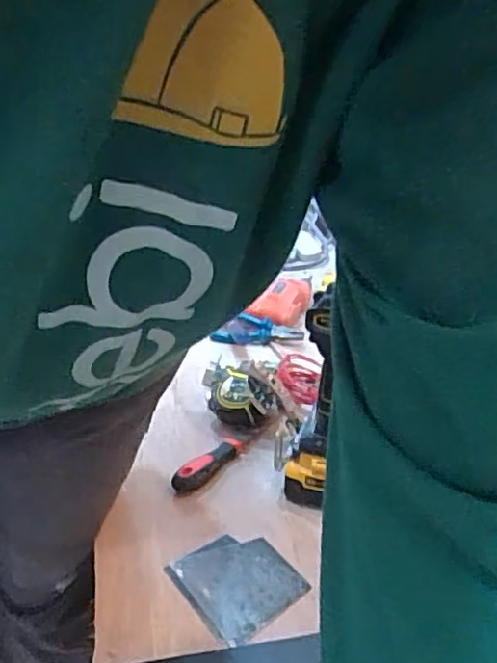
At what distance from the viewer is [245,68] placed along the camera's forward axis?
0.602ft

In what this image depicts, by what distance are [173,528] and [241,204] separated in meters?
0.48

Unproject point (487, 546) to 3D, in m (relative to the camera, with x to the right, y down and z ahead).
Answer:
(0.072, 0.065, 0.187)

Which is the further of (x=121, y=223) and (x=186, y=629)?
(x=186, y=629)

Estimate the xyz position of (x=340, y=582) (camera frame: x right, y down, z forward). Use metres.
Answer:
(0.035, 0.097, 0.237)

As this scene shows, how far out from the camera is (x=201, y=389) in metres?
0.85

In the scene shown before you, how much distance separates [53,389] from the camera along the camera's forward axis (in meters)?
0.29

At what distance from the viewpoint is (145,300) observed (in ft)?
0.84

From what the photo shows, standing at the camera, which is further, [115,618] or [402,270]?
[115,618]

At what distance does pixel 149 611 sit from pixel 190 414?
0.32 meters

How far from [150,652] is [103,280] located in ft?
1.22

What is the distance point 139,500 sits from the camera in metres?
0.65

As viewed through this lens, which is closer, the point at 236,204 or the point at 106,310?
the point at 236,204

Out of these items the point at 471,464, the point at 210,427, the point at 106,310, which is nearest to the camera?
the point at 471,464

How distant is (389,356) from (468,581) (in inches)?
2.95

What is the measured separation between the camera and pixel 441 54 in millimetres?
172

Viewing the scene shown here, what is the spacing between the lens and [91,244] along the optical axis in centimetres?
23.3

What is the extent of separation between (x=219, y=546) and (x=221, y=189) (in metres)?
0.47

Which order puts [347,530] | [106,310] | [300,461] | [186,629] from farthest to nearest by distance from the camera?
1. [300,461]
2. [186,629]
3. [106,310]
4. [347,530]

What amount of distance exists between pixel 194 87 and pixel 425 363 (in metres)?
0.11

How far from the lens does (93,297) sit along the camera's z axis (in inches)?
9.84

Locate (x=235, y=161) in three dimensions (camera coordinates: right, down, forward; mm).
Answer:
(-4, -55, 207)

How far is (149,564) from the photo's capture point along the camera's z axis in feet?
1.88
